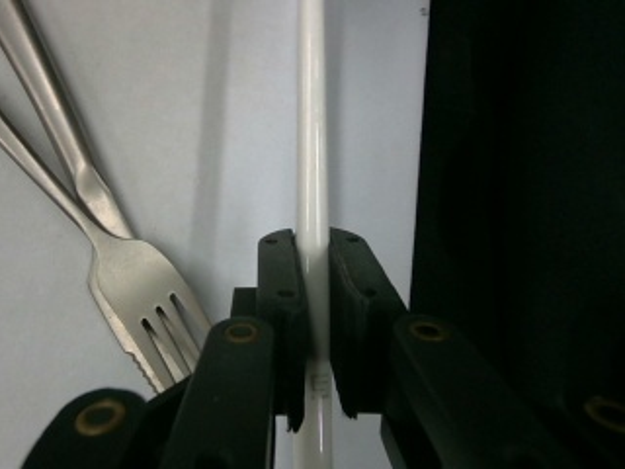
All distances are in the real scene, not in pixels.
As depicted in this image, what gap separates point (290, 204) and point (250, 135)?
27mm

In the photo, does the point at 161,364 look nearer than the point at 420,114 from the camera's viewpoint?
Yes

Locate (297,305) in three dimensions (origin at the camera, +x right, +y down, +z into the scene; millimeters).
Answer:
(-3, 13, 78)

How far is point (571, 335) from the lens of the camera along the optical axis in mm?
184

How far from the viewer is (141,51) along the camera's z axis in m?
0.140

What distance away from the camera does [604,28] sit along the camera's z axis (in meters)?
0.181

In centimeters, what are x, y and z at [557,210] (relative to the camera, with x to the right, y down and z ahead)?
(10.0, -1.0, 18.4)

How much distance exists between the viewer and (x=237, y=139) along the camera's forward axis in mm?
144

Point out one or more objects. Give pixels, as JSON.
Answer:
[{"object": "white chopstick", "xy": [311, 176]}]

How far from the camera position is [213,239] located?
5.52 inches

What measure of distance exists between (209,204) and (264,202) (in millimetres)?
19

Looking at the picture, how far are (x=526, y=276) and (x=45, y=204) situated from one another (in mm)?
191

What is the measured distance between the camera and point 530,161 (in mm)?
189

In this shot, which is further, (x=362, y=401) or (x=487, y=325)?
(x=487, y=325)

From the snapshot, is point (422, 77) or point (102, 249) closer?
point (102, 249)

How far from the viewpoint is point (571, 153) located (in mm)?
182

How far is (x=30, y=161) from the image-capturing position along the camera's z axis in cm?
12.7

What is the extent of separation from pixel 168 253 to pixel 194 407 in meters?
0.092
